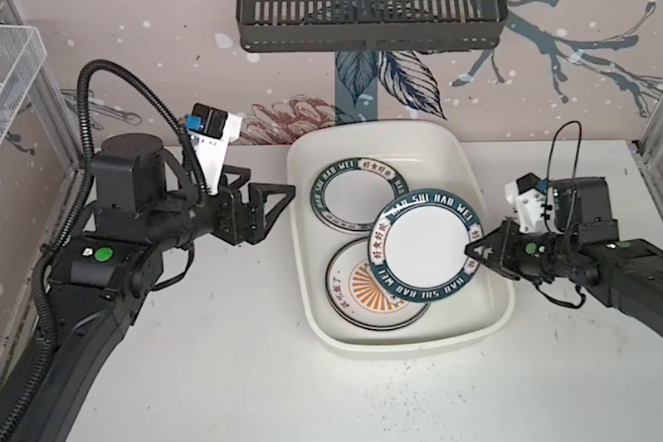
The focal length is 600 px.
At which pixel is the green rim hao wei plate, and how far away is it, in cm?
(348, 192), 115.9 cm
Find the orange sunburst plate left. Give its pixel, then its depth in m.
(357, 295), 0.997 m
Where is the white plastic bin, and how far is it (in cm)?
(386, 216), 95.9 cm
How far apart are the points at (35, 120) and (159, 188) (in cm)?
71.3
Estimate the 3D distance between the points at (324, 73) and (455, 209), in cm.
40.0
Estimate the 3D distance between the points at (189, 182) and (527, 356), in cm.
59.6
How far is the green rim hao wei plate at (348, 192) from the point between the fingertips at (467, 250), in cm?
32.3
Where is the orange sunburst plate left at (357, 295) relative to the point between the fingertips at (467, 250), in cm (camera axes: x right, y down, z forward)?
-16.1, 8.2, 9.6
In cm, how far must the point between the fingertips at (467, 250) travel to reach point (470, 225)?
3.9
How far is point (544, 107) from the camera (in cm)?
121.1
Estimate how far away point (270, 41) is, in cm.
92.6
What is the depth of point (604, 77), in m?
1.156
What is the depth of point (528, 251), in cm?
79.1
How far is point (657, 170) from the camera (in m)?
1.261
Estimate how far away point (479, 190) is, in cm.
105.0
